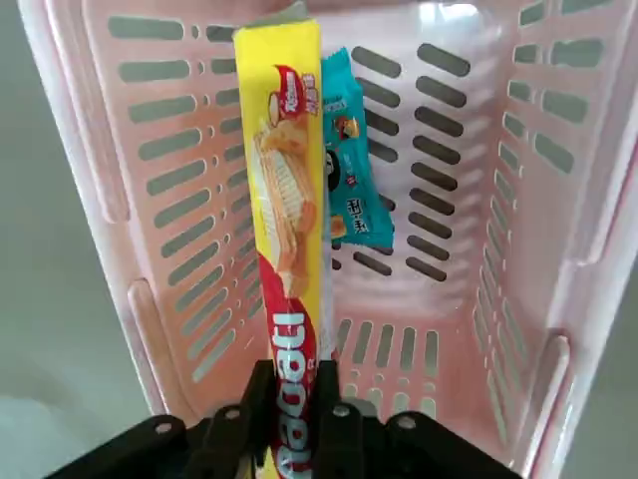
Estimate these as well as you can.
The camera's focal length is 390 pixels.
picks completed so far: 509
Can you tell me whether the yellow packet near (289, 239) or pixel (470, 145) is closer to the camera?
yellow packet near (289, 239)
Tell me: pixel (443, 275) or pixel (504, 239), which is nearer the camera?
pixel (504, 239)
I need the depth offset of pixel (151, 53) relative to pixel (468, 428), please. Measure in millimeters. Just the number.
-42
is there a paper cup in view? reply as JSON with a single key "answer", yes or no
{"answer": "no"}
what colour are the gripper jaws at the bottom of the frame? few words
Black
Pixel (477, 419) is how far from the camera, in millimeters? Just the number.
212
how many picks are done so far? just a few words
509 picks
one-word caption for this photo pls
Snacks
